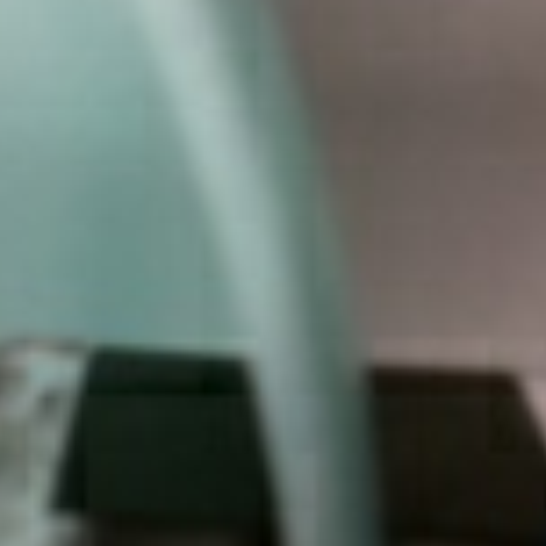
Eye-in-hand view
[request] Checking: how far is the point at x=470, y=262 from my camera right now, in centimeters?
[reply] It's about 16.6cm away.
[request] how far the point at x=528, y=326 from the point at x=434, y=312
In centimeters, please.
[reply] The distance is about 1.4cm.
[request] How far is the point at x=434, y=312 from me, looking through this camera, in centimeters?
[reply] Roughly 16.8cm.
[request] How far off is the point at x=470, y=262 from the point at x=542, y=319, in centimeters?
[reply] approx 1.4cm
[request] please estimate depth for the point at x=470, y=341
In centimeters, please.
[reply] Approximately 16.8cm.
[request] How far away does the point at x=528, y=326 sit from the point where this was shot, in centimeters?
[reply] Somewhere near 16.7cm.
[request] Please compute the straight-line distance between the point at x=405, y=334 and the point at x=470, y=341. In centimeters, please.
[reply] 1.0cm
